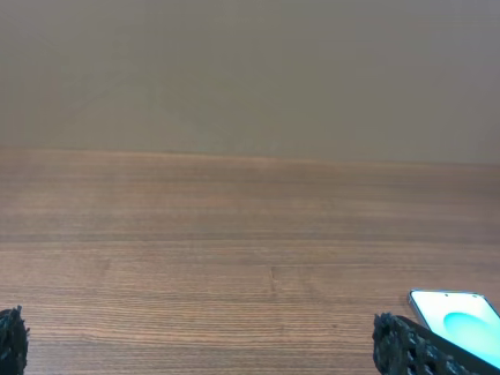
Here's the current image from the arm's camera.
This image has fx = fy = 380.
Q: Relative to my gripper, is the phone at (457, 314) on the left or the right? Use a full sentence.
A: To grasp the phone at (457, 314), the jaws have to slide right.
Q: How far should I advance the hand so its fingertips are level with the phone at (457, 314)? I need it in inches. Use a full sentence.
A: The gripper's remaining advance to be level with the phone at (457, 314) is 7.0 inches.
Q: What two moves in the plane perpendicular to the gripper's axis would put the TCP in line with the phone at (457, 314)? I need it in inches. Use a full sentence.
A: The alignment correction needed for the phone at (457, 314) in gripper coordinates is 8.7 inches right and 6.4 inches down.
